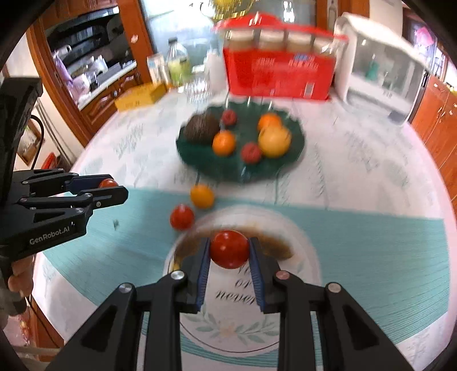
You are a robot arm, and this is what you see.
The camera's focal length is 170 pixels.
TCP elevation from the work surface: 9.3 cm
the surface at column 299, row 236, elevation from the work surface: 0.0 cm
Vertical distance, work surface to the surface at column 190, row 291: 14.1 cm
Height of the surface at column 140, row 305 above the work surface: 14.6 cm
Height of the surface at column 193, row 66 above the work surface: 6.6 cm
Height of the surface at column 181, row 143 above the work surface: 2.3 cm
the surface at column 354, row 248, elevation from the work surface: 0.0 cm
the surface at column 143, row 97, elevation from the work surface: 3.5 cm
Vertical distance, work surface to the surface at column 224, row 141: 3.6 cm
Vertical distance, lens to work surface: 22.1 cm
